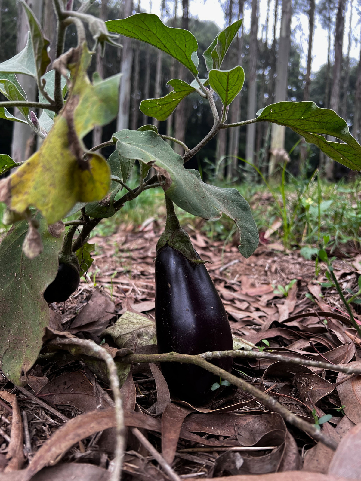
From this vantage point, how far off is the eggplant at (187,314)?
A. 0.93 meters B. 1.98 meters C. 0.43 meters D. 0.20 meters
C
How far is the eggplant calyx at (177,236) from where the picture was taken?
A. 0.05 meters B. 0.11 meters C. 0.45 meters D. 0.22 meters
C
distance from camera to the dried fallen leaf at (160,389)?
A. 1.97 meters B. 1.18 meters C. 0.71 meters D. 0.43 meters
D
Give me the range from the camera to pixel (22,295).
A. 0.39 meters B. 1.77 meters C. 0.83 meters D. 0.18 meters
A
What's nearer the camera in this picture, pixel (95,99) or pixel (38,390)?
A. pixel (38,390) B. pixel (95,99)
B
